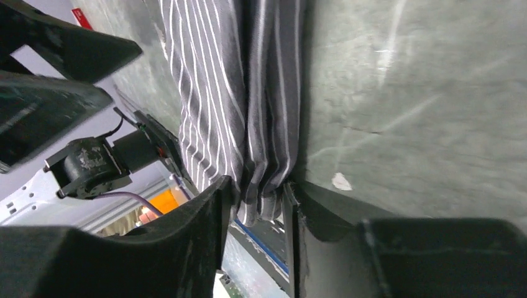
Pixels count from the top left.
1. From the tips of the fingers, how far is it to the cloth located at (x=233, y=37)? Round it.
I estimate 8 centimetres.
